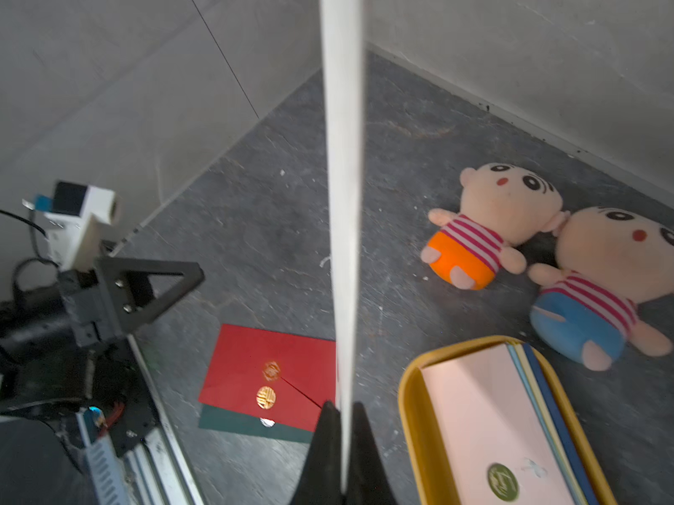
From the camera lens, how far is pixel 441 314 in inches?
15.27

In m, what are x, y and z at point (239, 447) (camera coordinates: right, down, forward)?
(-0.132, 0.248, 0.391)

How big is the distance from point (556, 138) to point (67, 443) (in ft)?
2.923

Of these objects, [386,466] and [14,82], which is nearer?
[386,466]

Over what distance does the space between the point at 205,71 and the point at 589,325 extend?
0.731 metres

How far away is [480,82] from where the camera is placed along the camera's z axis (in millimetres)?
501

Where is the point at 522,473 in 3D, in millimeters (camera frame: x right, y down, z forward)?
(177, 196, 262)

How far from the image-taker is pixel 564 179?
41.6 cm

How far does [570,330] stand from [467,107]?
390mm

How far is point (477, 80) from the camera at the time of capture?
0.505m

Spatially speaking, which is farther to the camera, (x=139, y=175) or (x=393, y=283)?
(x=139, y=175)

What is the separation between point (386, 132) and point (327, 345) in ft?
1.221

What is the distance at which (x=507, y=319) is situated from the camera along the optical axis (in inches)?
14.37

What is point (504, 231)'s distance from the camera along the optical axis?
0.335 meters

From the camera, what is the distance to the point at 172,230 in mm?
566

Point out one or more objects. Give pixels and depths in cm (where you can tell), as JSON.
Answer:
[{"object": "cream envelope", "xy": [342, 174]}, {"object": "green envelope", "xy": [238, 423], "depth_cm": 40.3}, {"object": "red envelope", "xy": [255, 359], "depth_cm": 43.0}, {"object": "storage box", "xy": [408, 393], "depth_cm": 31.6}]

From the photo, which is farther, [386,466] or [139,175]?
[139,175]

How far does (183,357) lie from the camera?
0.462 meters
